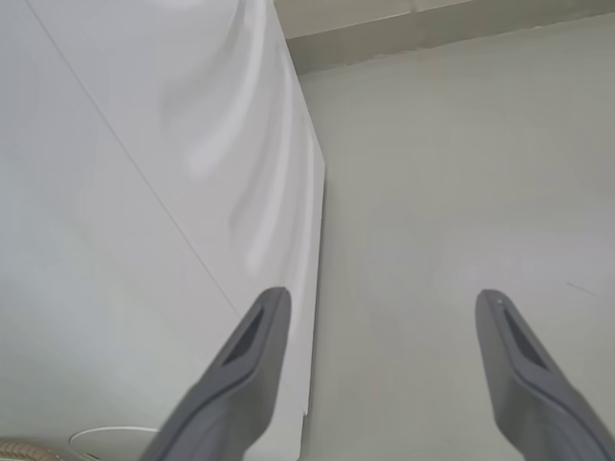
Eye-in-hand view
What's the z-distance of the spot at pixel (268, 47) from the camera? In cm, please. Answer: About 52.0 cm
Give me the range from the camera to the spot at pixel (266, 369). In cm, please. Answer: About 8.7 cm
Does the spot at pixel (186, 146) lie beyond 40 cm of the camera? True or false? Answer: False
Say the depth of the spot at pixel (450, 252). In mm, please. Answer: About 597 mm
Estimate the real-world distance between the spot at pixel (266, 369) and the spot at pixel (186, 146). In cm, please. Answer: About 23.6 cm
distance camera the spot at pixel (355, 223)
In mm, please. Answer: About 684 mm
